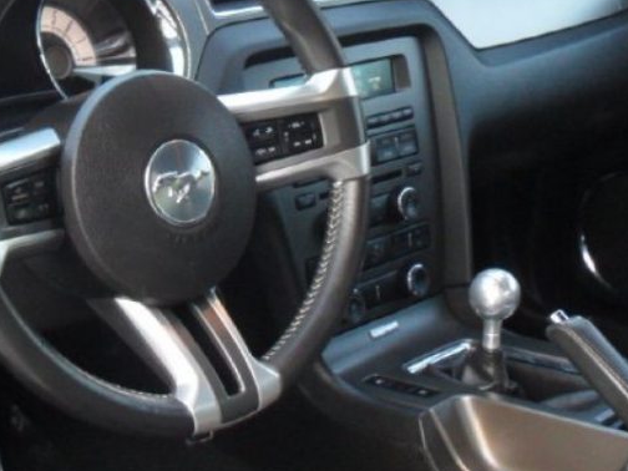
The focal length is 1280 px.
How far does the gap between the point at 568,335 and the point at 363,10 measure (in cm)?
72

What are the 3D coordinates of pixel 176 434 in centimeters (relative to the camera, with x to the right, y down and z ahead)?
(-14, 20, 131)

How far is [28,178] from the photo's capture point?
123 centimetres

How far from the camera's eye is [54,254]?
1.31 meters

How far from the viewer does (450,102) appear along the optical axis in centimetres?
211

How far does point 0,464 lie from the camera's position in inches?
88.3

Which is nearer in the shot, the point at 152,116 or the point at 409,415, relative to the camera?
the point at 152,116

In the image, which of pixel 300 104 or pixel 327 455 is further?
pixel 327 455

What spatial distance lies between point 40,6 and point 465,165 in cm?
84

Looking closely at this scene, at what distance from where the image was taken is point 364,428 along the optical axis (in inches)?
70.5

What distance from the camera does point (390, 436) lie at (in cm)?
175

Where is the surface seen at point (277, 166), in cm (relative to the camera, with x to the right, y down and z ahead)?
(-4, -8, 147)

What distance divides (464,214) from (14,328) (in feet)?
3.49

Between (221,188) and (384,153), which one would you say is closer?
(221,188)

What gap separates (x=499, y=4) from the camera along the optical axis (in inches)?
90.9

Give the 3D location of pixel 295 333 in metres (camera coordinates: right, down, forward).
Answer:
(-0.02, 0.11, 1.45)

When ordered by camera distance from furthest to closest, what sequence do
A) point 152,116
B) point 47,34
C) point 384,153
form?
1. point 384,153
2. point 47,34
3. point 152,116

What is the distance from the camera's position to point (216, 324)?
4.54 feet

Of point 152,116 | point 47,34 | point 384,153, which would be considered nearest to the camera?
point 152,116

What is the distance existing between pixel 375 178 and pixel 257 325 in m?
0.29

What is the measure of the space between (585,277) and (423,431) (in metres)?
1.18

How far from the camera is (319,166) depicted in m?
1.50

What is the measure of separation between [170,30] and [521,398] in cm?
71
